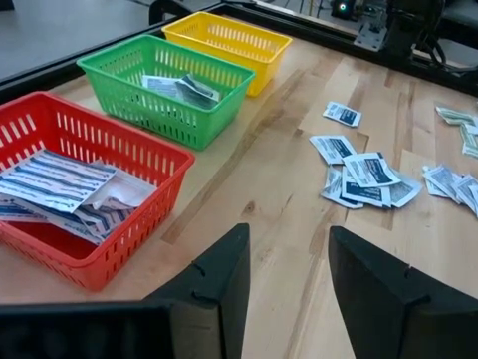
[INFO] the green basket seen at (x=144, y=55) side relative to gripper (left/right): left
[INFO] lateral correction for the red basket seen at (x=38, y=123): left: 19.9 cm
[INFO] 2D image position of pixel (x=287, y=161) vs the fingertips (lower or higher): higher
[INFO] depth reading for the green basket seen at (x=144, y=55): 39.2 cm
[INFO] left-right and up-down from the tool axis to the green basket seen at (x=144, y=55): left: 15.6 cm, up: 6.7 cm
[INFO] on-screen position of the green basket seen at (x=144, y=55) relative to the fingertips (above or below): above
